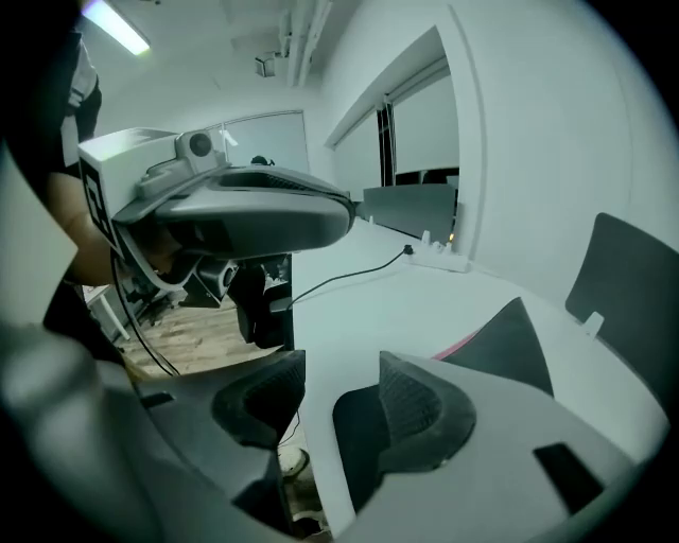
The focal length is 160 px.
Tell me how far into the scene the surface at 404,229 sits, measured from the camera. Roughly is fine.
80 cm
How far is the socket strip at pixel 441,254 away from the white desk at pixel 424,308? Roughly is fine.
26 cm
I'm trying to tell which is farther from the camera, the white desk at pixel 424,308 or the surface at 278,175.
the white desk at pixel 424,308
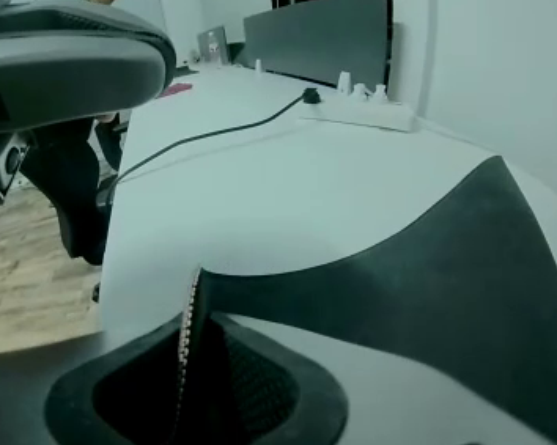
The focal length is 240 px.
Tell me how far into the scene the surface at 142,252 sits, measured from the camera. Roughly is fine.
20 cm
How far is the surface at 408,170 away from the surface at 302,139? Roughly is fine.
17 cm
I'm trying to tell which is farther from the camera, the surface at 408,170 or the surface at 302,139.
the surface at 302,139
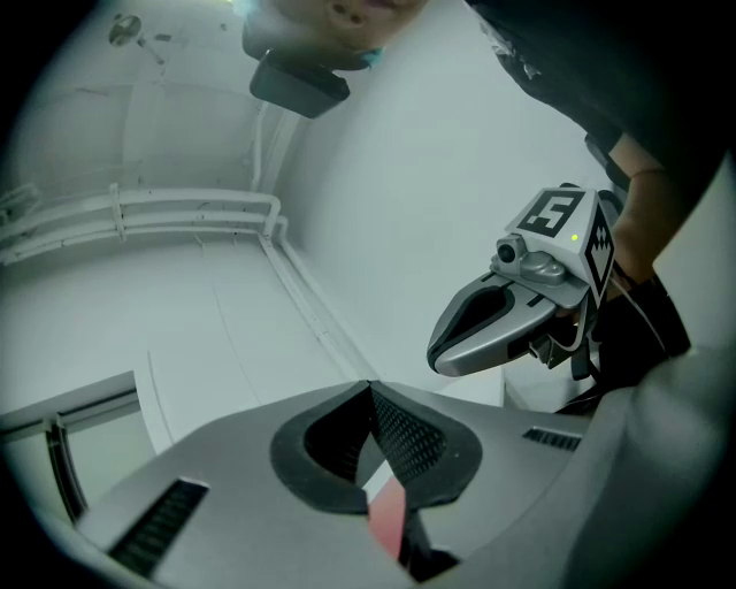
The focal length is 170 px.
Tell me how far into the scene the surface at 353,261 sits, measured from the camera. Roughly is fine.
144 cm
How far is the surface at 222,402 away from the surface at 235,278? Roughly is fine.
89 cm
I'm trying to tell which is farther from the camera, the surface at 495,382 or the surface at 393,372.
the surface at 393,372
